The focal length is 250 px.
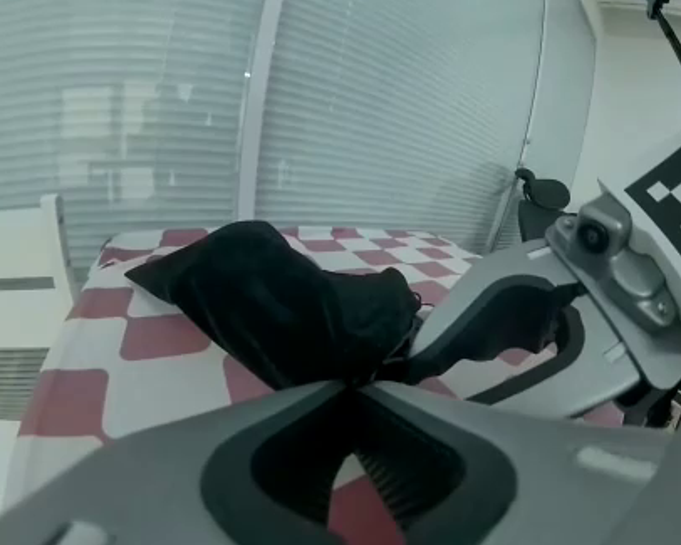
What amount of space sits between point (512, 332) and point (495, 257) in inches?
2.05

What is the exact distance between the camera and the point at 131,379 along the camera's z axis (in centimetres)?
15.9

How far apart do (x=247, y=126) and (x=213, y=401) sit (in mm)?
441

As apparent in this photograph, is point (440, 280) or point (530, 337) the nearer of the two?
point (530, 337)

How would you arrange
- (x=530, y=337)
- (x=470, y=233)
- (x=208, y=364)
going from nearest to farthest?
(x=530, y=337), (x=208, y=364), (x=470, y=233)

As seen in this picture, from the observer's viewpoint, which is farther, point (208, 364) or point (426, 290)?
point (426, 290)

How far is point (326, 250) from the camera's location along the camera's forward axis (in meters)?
0.481

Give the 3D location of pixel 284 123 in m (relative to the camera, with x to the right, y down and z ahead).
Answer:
(-0.115, -0.300, 0.455)

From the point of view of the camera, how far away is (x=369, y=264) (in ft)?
1.490

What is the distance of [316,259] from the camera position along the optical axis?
43.9cm

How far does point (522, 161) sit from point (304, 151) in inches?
38.67

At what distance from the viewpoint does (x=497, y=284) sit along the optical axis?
0.126 metres

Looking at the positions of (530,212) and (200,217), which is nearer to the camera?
(200,217)

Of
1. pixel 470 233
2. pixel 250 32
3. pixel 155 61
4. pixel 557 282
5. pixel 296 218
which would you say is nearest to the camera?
pixel 557 282

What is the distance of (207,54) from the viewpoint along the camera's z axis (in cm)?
32.4

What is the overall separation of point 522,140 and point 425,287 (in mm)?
979

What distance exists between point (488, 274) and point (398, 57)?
2.061 ft

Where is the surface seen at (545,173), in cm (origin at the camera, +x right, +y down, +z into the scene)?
(110.5, -52.0, 106.8)

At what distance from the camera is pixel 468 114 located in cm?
66.0

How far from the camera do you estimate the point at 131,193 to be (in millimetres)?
372

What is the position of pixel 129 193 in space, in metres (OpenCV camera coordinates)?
(-0.382, -0.137, 0.370)

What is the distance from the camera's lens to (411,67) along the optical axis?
50.9 centimetres

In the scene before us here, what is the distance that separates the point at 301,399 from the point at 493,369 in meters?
0.239
